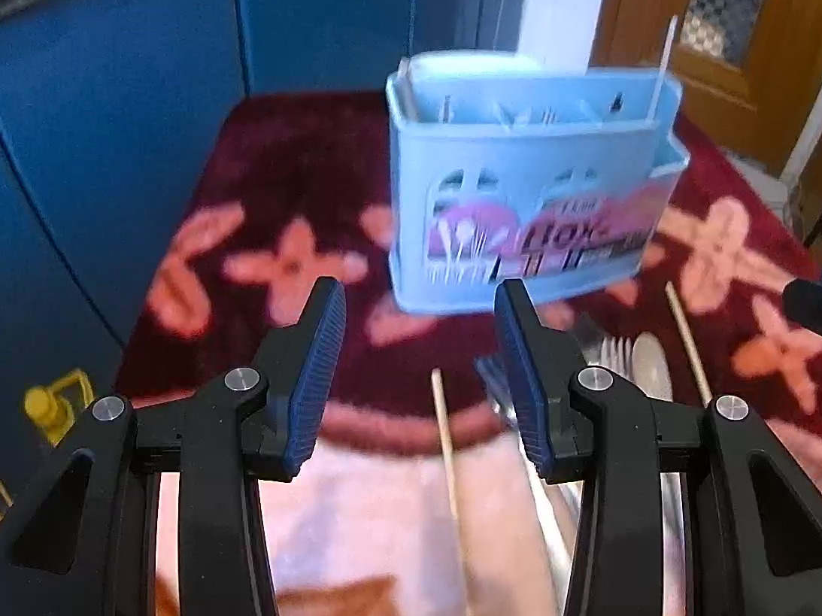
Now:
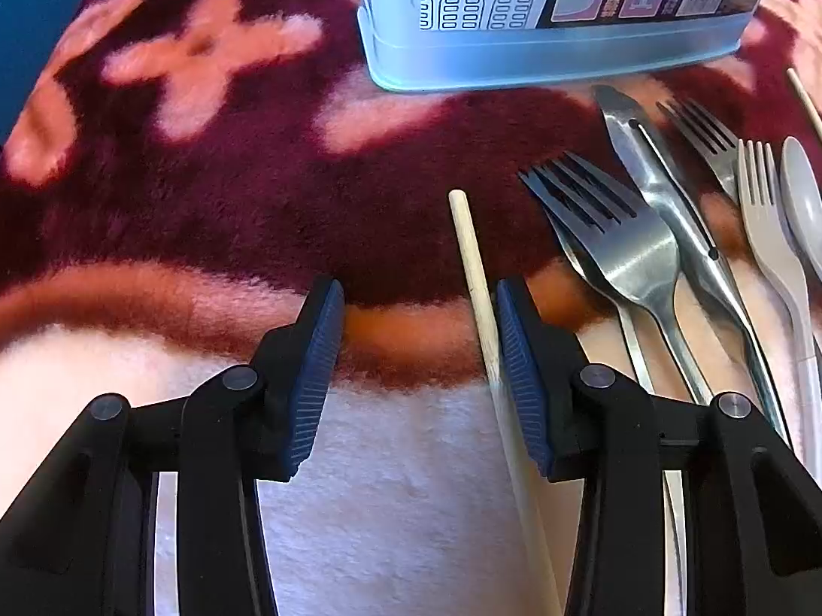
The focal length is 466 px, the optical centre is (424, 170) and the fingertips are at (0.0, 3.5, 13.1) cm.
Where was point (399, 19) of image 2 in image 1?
[415, 280]
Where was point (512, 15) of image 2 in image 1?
[474, 277]
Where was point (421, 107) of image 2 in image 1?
[423, 322]
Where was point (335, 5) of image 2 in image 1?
[374, 249]
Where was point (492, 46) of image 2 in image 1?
[464, 291]
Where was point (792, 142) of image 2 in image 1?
[645, 339]
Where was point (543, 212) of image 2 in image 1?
[481, 382]
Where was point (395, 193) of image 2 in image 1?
[406, 367]
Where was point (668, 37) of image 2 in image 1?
[576, 275]
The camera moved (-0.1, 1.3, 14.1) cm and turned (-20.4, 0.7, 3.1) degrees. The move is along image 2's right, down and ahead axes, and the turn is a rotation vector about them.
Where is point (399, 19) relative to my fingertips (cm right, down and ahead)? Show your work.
Same point in image 1: (415, 280)
Lens distortion: too large to triangulate
Depth ≈ 14.5 cm
Right of the camera ≈ -0.8 cm
Down from the camera ≈ -4.9 cm
From the fingertips = (right, down, depth) - fingertips = (-0.8, -4.9, 14.5) - (0.0, 3.5, 13.1) = (-0.8, -8.4, 1.4) cm
Would the fingertips close on that exact spot? no
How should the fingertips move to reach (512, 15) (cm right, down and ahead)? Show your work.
Same point in image 1: (474, 277)
Lens distortion: too large to triangulate
Depth ≈ 14.4 cm
Right of the camera ≈ 2.9 cm
Down from the camera ≈ -5.0 cm
From the fingertips = (right, down, depth) - fingertips = (2.9, -5.0, 14.4) - (0.0, 3.5, 13.1) = (2.9, -8.5, 1.3) cm
Would the fingertips close on that exact spot? no
